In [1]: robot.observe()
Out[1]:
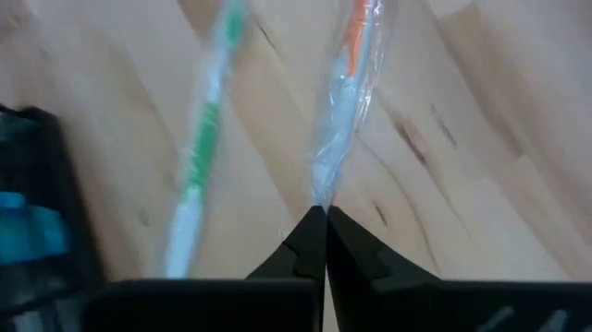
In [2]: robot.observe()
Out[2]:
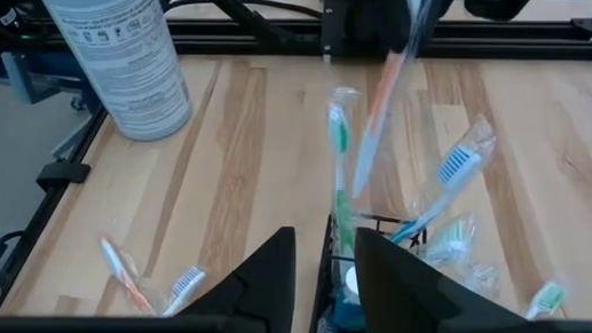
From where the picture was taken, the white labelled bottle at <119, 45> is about 383 millimetres away.
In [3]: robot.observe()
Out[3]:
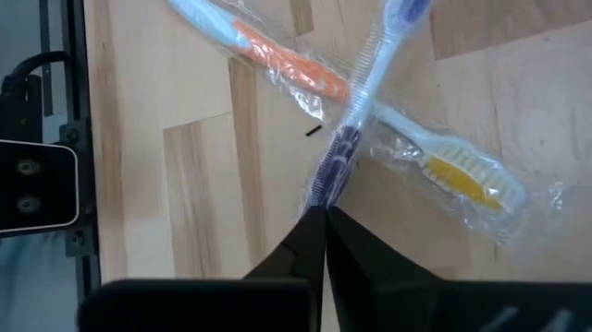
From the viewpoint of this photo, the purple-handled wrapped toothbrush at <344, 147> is 114 millimetres away.
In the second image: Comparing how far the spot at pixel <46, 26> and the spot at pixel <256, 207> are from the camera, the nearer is the spot at pixel <256, 207>.
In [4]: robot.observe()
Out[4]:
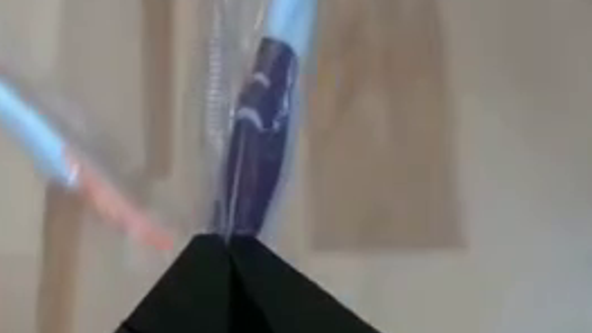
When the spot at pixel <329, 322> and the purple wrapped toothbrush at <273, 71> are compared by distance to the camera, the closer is the spot at pixel <329, 322>.
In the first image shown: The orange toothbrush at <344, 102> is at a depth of 177 millimetres.
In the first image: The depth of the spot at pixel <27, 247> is 166 millimetres.
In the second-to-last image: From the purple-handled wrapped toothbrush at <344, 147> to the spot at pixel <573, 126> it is 71 millimetres.
